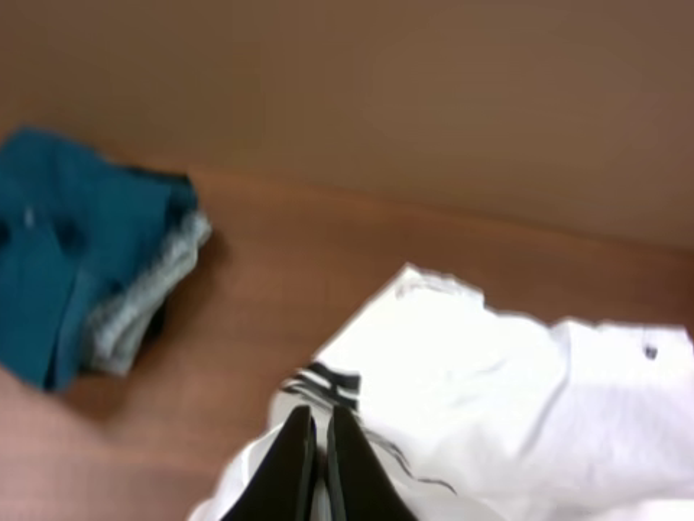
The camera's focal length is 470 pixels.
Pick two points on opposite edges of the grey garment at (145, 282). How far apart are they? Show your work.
Real span ≈ 18.1 cm
Opposite edges: (92, 368), (189, 214)
Apparent span = sqrt((189 - 92)^2 + (368 - 214)^2) = 182 px
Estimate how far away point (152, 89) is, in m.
0.543
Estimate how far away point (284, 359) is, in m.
0.505
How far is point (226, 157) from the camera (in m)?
0.625
